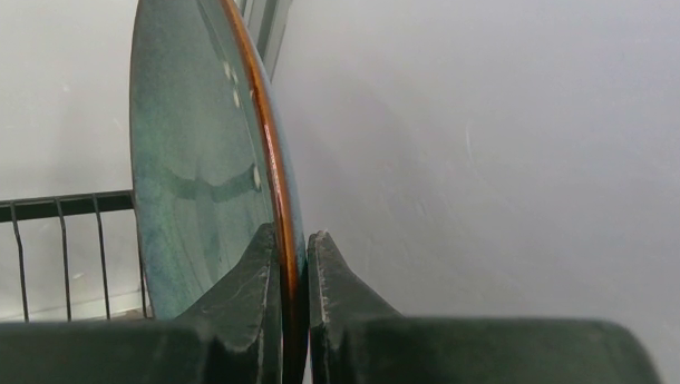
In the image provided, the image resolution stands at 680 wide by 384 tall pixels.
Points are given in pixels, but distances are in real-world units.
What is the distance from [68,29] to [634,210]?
1.098 feet

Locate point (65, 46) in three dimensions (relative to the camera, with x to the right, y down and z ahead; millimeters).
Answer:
(-188, -100, 314)

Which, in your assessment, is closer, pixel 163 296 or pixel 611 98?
pixel 611 98

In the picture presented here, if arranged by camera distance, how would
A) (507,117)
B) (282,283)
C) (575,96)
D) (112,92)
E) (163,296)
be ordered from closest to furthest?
(282,283), (575,96), (507,117), (163,296), (112,92)

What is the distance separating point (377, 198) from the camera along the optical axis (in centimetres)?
28.4

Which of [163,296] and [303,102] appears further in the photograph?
[303,102]

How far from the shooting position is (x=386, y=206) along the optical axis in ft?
0.91

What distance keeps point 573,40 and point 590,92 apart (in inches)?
0.80

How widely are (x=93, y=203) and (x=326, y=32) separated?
0.19m

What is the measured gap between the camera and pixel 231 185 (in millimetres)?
194

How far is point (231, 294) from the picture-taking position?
0.09 m

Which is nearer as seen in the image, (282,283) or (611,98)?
(282,283)

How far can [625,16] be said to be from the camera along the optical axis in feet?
0.54

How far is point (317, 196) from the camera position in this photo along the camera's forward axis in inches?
13.36

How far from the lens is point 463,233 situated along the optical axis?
233 mm

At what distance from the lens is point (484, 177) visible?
219 mm

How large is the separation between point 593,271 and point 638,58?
76mm

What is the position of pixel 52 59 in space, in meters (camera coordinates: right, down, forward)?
(-0.198, -0.091, 0.316)

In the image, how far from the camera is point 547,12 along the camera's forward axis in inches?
7.31

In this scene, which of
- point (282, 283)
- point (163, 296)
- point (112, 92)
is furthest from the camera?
point (112, 92)

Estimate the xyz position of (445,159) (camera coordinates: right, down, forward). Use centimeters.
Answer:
(5.0, -1.6, 23.6)

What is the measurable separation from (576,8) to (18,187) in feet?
1.31

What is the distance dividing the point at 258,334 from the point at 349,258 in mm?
241
